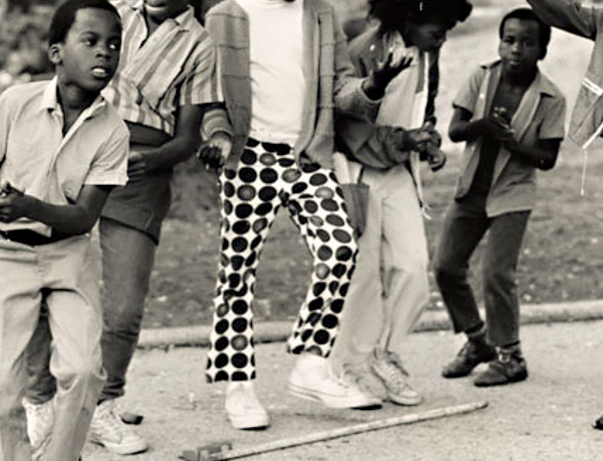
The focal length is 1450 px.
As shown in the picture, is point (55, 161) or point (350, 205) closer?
point (55, 161)

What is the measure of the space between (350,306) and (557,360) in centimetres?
161

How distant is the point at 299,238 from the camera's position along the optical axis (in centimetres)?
1171

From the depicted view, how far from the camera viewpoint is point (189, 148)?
5757mm

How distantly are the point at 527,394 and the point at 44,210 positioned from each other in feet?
10.4

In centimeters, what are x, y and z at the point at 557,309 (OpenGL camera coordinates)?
(154, -47, -891)

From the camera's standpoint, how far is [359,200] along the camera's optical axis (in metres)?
6.51

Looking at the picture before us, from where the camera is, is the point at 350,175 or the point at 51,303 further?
the point at 350,175

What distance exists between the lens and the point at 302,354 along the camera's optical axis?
20.8ft

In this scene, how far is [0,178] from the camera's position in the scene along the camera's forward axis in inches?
186

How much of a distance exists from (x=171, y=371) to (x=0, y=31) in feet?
147

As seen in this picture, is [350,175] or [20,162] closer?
[20,162]

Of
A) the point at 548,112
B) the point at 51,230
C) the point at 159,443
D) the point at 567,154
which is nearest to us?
the point at 51,230

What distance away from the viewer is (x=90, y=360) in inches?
184

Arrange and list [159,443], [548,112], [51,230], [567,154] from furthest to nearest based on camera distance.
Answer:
[567,154] > [548,112] > [159,443] > [51,230]

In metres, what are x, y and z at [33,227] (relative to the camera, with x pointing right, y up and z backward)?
(-0.85, 0.01, -4.59)

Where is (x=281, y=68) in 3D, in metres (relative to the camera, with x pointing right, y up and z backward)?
(-0.09, 0.69, -6.14)

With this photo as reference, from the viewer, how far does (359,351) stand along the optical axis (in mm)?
6584

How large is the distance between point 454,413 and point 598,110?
147 centimetres

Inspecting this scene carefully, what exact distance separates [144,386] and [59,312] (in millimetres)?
2339

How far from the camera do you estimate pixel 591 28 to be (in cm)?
595

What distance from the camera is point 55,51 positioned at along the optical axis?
15.5 feet

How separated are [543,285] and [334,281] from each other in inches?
182
